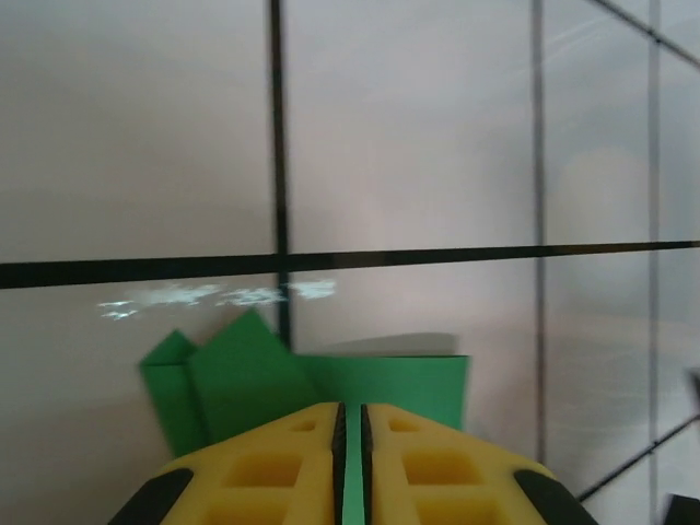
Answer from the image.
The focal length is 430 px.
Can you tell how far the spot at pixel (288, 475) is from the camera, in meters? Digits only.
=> 0.072
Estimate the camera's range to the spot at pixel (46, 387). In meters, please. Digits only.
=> 0.070
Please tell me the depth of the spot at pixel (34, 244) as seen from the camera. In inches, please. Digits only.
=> 2.7
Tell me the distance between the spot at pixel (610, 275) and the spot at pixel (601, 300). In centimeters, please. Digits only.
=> 1.3
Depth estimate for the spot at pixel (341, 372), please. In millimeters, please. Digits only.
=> 101
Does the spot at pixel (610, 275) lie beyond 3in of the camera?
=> Yes
